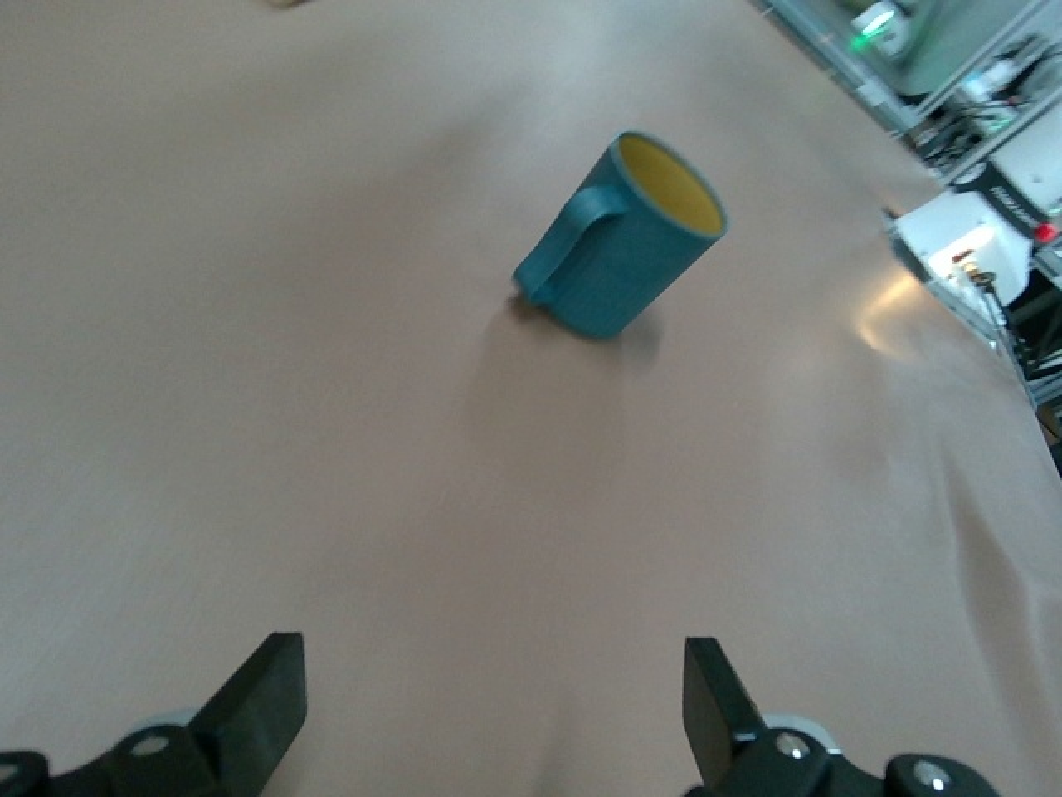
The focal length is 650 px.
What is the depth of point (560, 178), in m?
0.488
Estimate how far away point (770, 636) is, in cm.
33.6
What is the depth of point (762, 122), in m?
0.910
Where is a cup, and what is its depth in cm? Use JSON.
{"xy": [643, 215], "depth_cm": 31.8}
